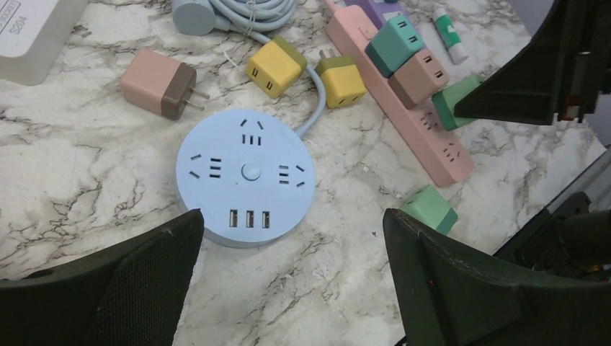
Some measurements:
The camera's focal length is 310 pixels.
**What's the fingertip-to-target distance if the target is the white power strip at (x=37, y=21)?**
~23 cm

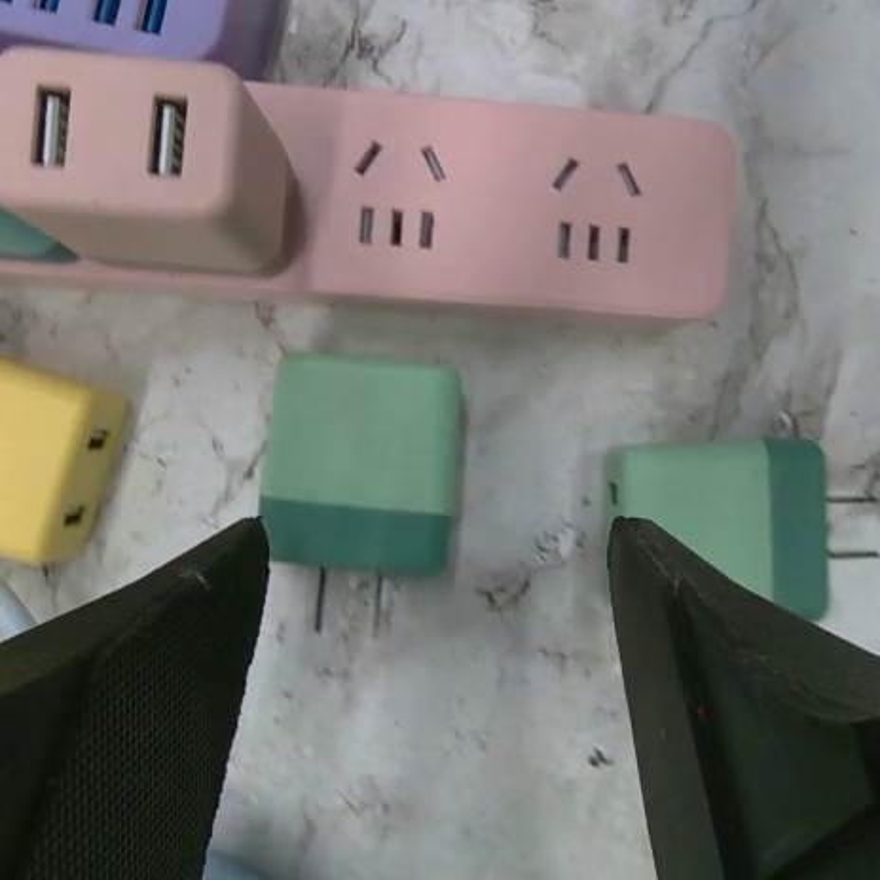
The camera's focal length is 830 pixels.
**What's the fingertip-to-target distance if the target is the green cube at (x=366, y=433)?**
~3 cm

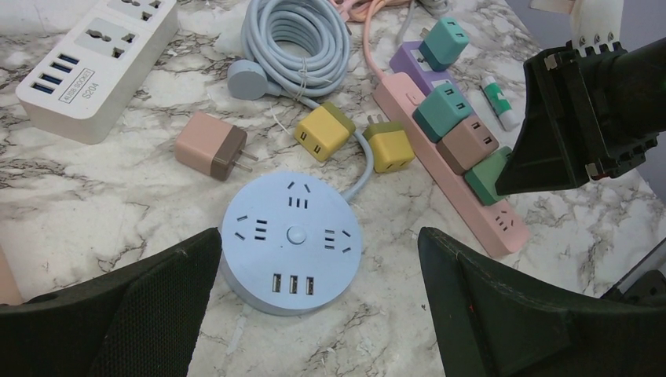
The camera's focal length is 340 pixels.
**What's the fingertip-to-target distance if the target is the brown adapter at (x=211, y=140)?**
~16 cm

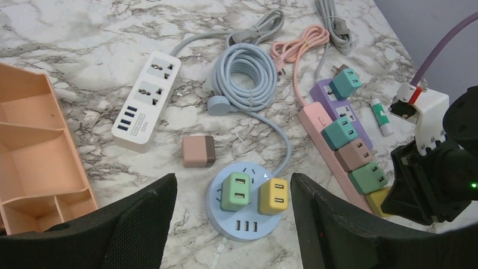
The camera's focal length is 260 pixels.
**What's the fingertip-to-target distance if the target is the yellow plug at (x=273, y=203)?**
~18 cm

